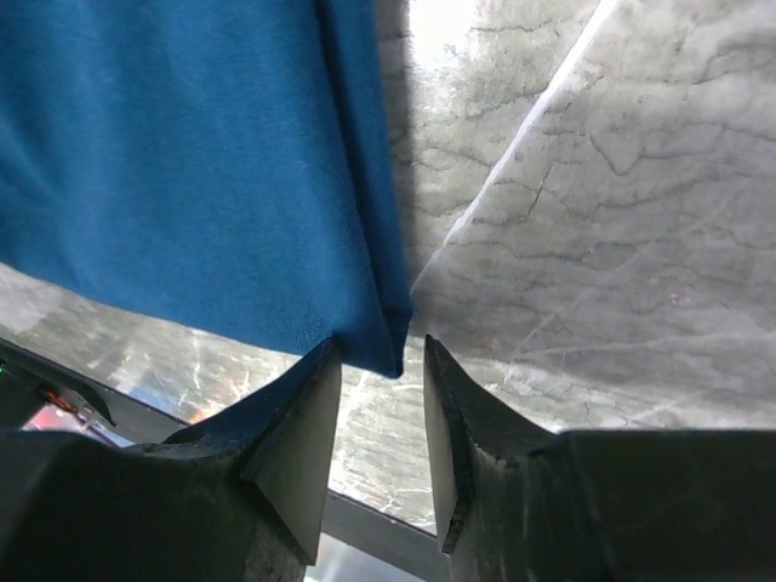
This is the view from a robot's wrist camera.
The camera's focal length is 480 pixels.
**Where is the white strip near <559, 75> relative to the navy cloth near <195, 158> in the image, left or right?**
right

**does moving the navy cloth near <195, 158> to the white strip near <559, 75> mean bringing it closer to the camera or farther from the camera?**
closer

